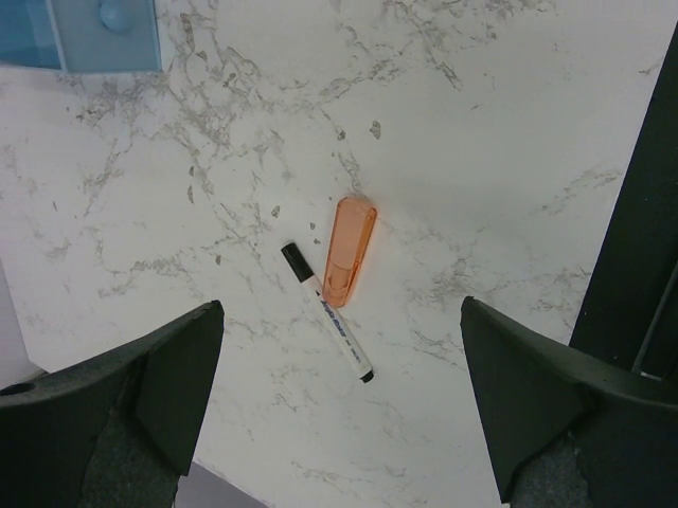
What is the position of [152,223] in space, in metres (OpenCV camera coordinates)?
(-0.186, -0.030, 0.397)

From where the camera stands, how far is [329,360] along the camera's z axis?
0.345 m

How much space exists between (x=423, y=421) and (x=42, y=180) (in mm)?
479

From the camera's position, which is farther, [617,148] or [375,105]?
[375,105]

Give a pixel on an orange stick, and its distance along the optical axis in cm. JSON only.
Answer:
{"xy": [348, 252], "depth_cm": 28.7}

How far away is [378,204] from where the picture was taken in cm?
27.8

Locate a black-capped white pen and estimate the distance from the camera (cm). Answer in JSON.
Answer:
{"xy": [326, 312], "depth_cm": 31.7}

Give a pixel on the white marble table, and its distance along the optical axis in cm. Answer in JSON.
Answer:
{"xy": [509, 127], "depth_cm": 22.6}

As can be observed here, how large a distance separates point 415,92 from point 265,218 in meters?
0.150

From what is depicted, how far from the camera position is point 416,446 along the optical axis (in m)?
0.331

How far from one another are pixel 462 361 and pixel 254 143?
21.7 centimetres

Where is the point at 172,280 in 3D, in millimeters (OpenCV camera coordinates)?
(-172, 25, 411)

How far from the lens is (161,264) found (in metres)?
0.411

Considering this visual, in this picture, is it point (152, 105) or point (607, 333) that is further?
point (152, 105)

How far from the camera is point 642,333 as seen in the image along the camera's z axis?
0.755ft

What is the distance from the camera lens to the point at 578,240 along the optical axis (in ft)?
0.747

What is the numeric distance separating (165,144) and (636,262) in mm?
352

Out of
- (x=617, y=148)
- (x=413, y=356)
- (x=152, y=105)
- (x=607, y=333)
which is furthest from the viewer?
(x=152, y=105)

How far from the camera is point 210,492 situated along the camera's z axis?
1.728 feet

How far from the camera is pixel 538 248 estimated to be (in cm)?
23.9
